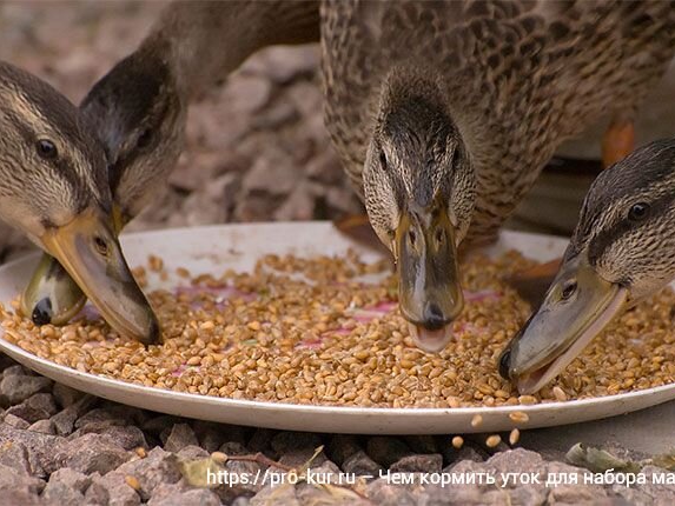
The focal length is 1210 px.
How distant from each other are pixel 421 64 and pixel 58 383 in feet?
4.14

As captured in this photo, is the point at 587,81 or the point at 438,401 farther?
the point at 587,81

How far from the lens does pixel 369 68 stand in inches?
132

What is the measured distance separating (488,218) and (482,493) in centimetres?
119

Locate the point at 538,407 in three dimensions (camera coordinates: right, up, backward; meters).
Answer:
(0.43, -0.33, -2.56)

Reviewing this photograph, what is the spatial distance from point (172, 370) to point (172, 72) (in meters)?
1.25

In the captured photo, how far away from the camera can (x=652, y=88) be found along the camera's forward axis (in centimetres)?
375

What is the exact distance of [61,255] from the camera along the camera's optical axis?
318 cm

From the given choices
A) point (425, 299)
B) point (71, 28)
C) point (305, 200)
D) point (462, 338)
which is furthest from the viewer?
point (71, 28)

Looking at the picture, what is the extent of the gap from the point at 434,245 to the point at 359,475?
0.53m

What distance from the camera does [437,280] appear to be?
2.64 metres

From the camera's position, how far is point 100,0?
6256mm

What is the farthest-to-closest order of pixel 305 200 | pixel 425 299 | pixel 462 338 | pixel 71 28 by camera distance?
pixel 71 28
pixel 305 200
pixel 462 338
pixel 425 299

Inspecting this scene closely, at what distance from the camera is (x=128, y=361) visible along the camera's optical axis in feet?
9.70

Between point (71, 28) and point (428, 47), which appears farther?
point (71, 28)

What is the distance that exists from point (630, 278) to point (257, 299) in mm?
1150

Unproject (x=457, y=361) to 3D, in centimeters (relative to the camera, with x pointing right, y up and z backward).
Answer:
(29, -26, -290)

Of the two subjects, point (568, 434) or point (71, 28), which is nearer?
point (568, 434)

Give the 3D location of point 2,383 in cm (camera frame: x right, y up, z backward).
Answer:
(-84, -33, -306)

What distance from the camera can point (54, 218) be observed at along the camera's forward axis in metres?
3.18

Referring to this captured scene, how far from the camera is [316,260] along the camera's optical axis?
3.81 meters

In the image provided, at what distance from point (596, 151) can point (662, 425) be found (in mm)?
1735

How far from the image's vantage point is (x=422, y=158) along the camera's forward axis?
2.76 m
